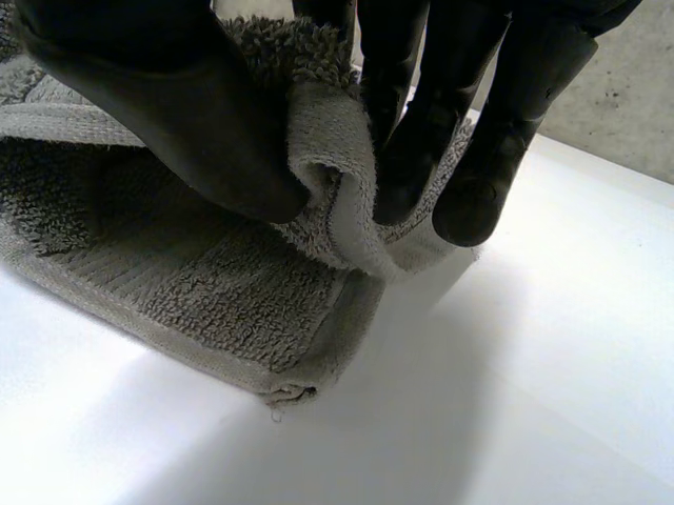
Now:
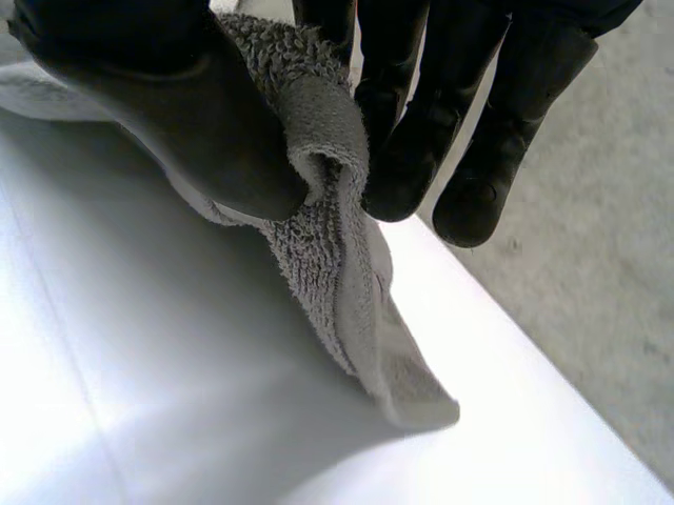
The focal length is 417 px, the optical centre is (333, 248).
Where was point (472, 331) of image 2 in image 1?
[620, 188]
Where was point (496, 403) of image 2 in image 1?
out of view
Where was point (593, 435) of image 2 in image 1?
out of view
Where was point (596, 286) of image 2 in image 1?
out of view
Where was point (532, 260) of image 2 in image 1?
[642, 100]
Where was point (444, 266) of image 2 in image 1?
[547, 146]
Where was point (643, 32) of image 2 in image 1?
out of view
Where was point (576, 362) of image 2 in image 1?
out of view
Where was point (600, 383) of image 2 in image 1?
out of view
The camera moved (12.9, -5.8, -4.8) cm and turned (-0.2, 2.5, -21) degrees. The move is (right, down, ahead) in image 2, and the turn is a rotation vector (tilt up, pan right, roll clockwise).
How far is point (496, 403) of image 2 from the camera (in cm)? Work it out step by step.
Same point in image 1: out of view, so can't triangulate
Depth ~ 43.9 cm
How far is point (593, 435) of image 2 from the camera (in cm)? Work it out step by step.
Same point in image 1: out of view, so can't triangulate
Depth ~ 50.4 cm
